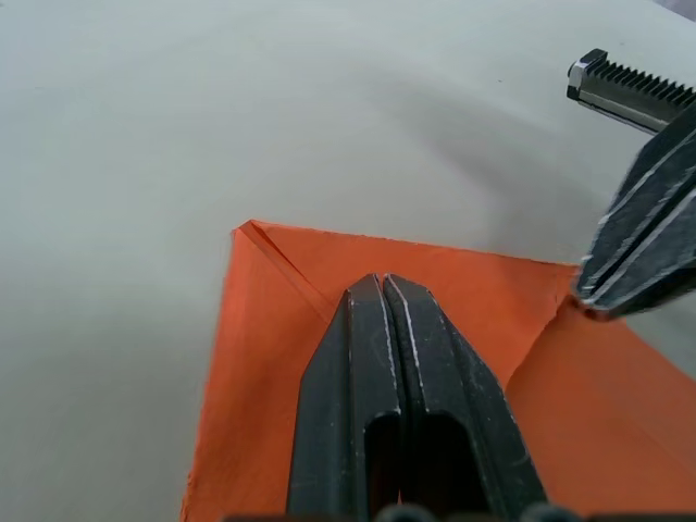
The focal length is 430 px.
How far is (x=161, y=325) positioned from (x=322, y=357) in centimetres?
4.0

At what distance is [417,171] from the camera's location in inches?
5.48

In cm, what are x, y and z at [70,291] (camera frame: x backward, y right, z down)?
(-8.8, -5.8, 0.7)

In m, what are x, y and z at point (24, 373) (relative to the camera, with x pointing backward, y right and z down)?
(-0.077, -0.059, 0.021)

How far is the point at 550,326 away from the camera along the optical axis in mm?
105

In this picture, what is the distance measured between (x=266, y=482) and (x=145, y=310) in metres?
0.042

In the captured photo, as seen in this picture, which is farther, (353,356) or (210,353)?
(210,353)

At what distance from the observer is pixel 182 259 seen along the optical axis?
0.322ft

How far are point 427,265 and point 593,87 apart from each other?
0.294 ft

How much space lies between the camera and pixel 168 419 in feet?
0.252

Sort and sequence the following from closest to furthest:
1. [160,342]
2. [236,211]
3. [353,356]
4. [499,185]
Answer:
[353,356]
[160,342]
[236,211]
[499,185]

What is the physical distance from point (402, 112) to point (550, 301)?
0.283ft

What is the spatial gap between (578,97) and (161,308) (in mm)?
148

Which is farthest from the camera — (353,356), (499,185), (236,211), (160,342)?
(499,185)

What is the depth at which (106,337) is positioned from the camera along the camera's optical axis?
0.084 metres

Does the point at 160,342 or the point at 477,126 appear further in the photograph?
the point at 477,126

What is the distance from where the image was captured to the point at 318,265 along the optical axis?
10.5 cm

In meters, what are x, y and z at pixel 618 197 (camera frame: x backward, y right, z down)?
(-0.092, 0.059, -0.014)

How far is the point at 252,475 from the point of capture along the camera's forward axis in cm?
7.5

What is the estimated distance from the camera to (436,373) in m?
0.062

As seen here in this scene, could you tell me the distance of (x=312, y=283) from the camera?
10.1 centimetres

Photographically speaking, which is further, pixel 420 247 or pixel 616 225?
pixel 420 247
